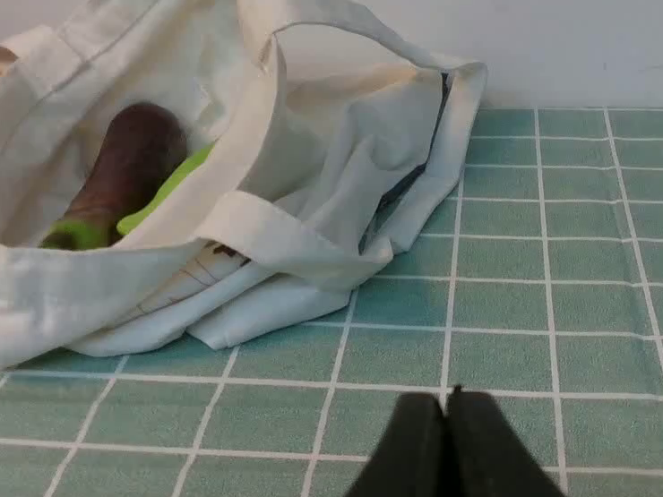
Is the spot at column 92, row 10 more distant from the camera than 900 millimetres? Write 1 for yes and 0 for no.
0

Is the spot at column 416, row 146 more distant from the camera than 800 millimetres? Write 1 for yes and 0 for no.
0

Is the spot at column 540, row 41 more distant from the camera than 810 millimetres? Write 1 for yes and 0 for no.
0

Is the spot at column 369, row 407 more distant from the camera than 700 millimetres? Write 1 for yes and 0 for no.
0

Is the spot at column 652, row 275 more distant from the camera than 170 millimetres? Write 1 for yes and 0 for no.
1

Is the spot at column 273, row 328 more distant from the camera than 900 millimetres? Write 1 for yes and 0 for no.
0

